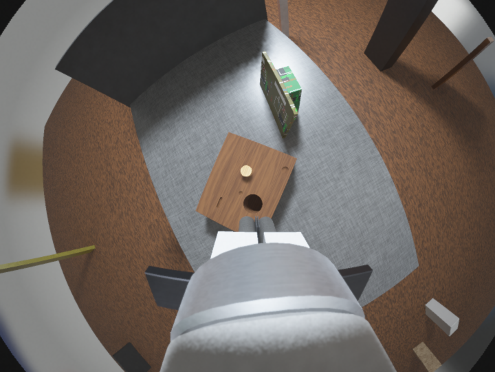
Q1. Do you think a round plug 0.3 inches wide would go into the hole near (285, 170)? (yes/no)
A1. yes

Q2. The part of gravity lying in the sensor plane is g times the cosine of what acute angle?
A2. 79°

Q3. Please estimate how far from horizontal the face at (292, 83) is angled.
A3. 0°

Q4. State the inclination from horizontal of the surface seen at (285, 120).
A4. 79°

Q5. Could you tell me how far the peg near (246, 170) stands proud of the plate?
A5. 0.5 inches

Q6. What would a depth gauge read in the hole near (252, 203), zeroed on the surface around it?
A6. 2.2 inches

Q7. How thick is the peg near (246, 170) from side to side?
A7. 0.9 inches

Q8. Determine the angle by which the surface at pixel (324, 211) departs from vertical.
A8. 90°

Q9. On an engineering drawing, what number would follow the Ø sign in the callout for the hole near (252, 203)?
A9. 1.6 inches

